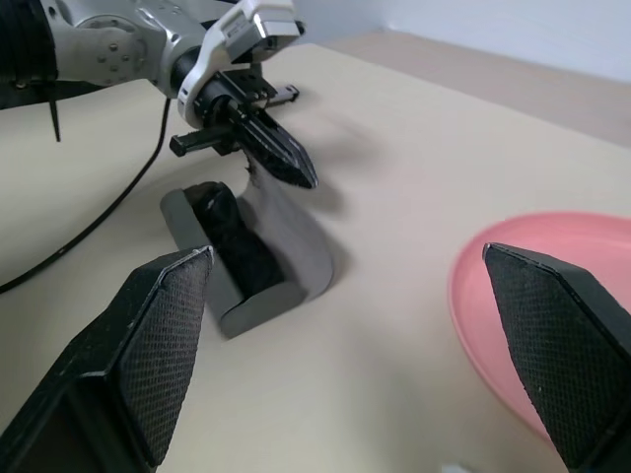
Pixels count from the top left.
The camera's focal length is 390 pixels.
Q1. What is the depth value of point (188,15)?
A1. Roughly 326 mm.

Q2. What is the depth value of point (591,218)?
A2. Roughly 287 mm.

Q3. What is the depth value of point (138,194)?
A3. Roughly 399 mm.

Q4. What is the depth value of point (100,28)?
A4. Roughly 276 mm.

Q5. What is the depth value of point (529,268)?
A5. Roughly 81 mm.

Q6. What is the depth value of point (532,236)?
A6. Roughly 293 mm.

